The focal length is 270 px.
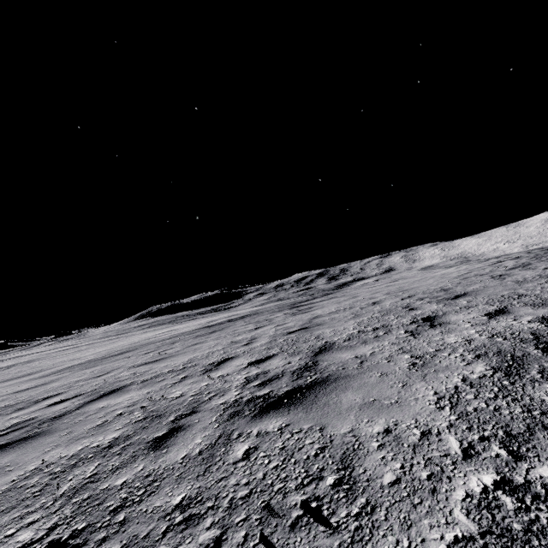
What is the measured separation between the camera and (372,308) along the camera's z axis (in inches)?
316

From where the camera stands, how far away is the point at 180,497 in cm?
196

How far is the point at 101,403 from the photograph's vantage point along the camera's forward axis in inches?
183

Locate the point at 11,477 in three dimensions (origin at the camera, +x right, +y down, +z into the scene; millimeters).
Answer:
(-2698, 2090, 2816)

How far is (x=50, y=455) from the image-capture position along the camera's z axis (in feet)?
10.2

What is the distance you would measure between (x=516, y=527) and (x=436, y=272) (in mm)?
19783

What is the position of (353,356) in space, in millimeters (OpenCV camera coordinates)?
(1175, 1226, 4066)

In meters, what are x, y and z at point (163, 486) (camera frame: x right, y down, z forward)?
(-0.85, 1.65, 2.12)

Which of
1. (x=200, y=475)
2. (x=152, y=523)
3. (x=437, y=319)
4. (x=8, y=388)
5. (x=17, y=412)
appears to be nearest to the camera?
(x=152, y=523)

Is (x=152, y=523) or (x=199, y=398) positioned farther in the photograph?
(x=199, y=398)

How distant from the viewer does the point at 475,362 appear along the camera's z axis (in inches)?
116

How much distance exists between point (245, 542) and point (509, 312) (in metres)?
5.02

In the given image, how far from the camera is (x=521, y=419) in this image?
1943 mm

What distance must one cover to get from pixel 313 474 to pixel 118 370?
293 inches

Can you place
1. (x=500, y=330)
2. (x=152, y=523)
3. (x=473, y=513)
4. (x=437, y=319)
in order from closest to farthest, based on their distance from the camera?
(x=473, y=513)
(x=152, y=523)
(x=500, y=330)
(x=437, y=319)

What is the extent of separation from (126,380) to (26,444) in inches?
96.1

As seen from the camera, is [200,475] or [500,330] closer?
[200,475]

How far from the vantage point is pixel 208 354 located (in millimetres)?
6863

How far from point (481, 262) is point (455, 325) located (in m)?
18.2

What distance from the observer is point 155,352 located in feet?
31.9

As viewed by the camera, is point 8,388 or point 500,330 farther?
point 8,388

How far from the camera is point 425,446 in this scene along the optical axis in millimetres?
1904

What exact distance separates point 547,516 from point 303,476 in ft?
4.15
